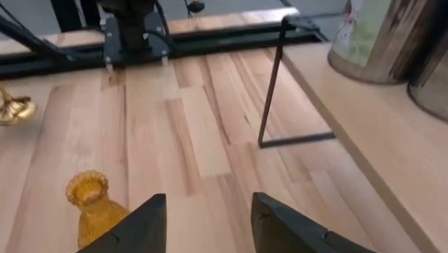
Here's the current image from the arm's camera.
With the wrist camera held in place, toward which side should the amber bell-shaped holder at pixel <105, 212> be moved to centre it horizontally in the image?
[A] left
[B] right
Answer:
[B]
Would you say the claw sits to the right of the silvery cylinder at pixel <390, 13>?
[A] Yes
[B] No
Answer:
[B]
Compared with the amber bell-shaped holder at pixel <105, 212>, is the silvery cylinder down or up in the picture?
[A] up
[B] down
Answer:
[A]
